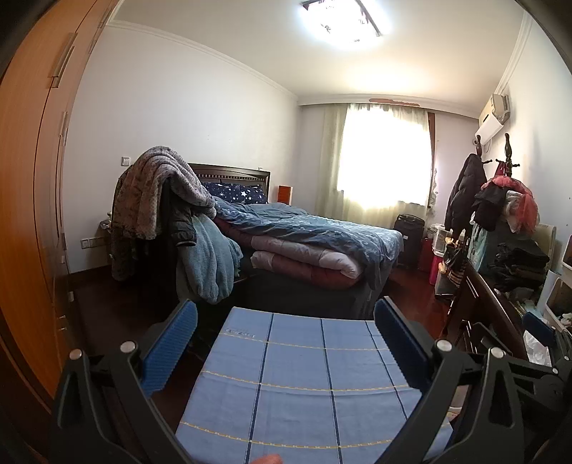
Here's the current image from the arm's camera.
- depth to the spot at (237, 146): 108in
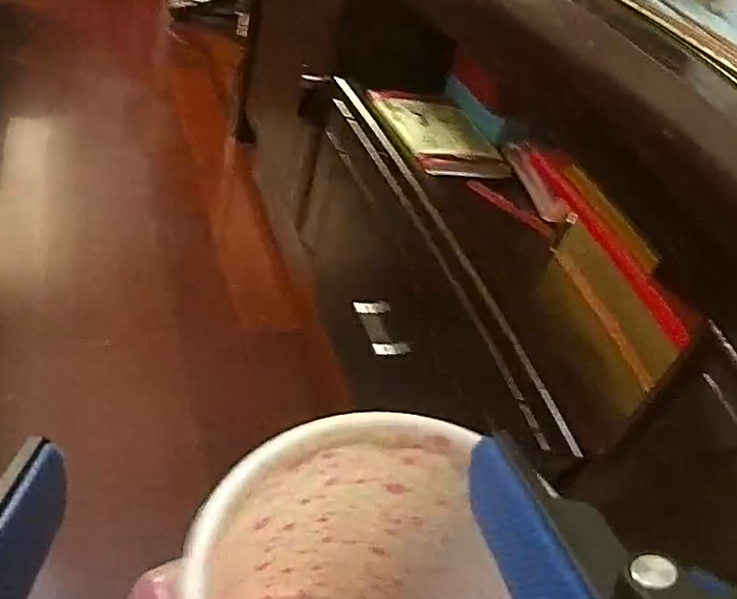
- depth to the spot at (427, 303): 26in
